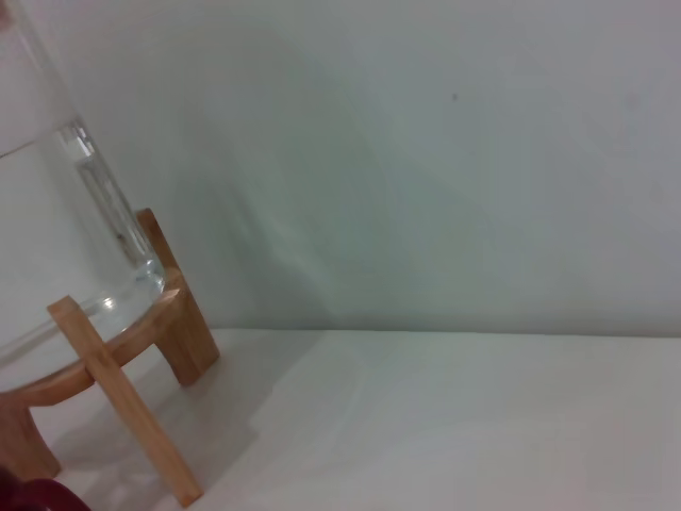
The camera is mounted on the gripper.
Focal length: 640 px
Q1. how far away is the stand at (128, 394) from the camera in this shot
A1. Around 14.5 in

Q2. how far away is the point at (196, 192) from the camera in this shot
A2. Around 21.1 in

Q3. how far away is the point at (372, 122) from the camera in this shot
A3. Around 16.4 in

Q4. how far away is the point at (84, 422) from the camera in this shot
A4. Around 21.7 in

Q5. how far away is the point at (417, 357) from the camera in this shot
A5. Around 17.9 in

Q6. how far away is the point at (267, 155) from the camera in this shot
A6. Around 18.8 in

